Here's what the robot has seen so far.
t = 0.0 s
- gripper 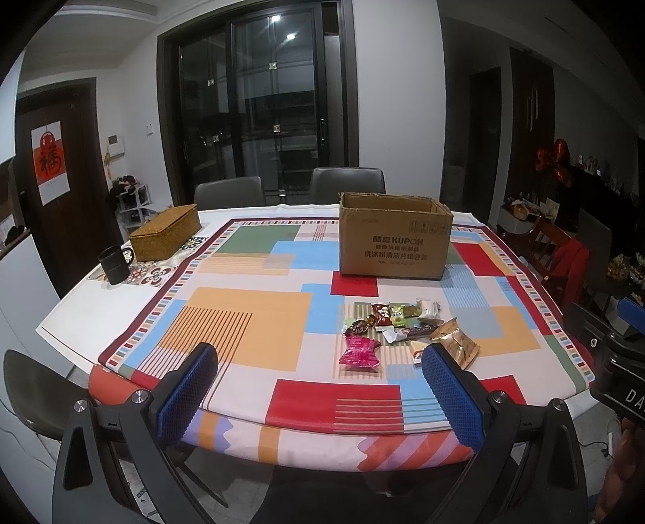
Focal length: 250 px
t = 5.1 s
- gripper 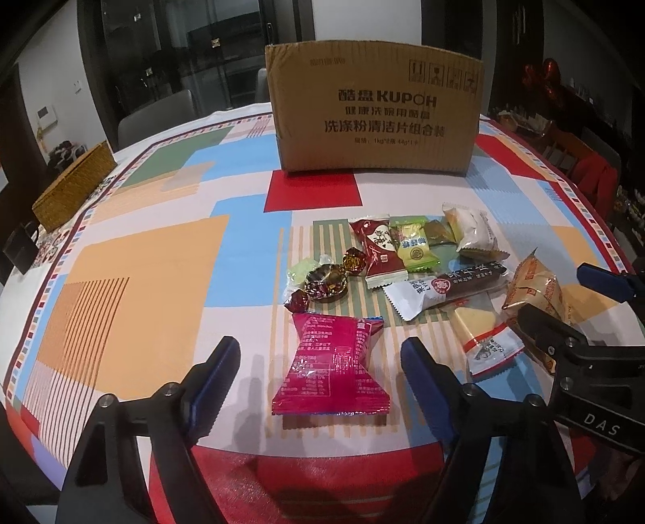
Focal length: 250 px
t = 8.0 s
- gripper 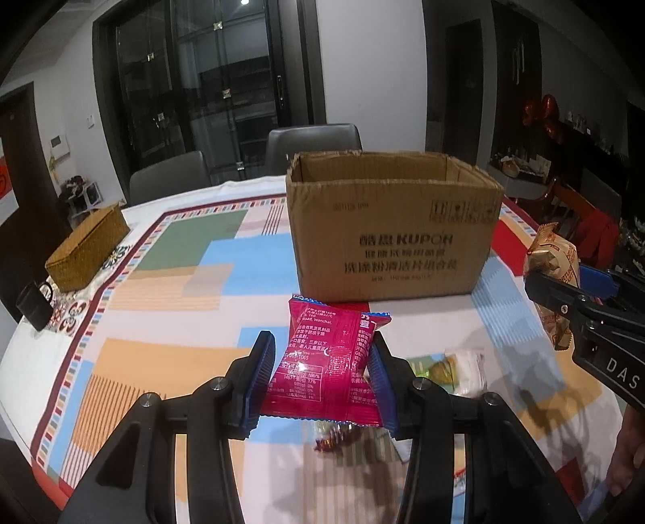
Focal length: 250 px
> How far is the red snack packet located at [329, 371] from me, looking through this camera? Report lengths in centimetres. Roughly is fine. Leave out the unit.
9
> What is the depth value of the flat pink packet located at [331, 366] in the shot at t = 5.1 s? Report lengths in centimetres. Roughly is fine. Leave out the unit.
11
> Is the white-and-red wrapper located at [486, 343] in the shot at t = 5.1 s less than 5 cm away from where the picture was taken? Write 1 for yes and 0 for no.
0
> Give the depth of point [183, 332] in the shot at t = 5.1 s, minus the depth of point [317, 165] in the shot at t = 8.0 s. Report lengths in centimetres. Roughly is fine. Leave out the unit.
-17
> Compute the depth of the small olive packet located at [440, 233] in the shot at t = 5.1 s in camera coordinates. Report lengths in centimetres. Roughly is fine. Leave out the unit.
19
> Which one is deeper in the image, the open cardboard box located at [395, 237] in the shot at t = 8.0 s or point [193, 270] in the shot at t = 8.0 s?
point [193, 270] in the shot at t = 8.0 s
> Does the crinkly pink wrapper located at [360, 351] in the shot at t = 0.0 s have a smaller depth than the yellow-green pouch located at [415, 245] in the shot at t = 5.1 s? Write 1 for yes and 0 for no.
0
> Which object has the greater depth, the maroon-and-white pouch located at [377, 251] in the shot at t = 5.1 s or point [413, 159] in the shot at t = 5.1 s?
point [413, 159] in the shot at t = 5.1 s
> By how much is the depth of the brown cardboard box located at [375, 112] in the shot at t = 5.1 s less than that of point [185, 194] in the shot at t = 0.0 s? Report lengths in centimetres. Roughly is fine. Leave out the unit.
168
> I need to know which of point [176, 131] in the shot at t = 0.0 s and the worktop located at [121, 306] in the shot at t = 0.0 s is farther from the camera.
point [176, 131] in the shot at t = 0.0 s
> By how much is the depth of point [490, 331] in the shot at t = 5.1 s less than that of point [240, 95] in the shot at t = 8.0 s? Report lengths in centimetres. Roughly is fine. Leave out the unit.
102
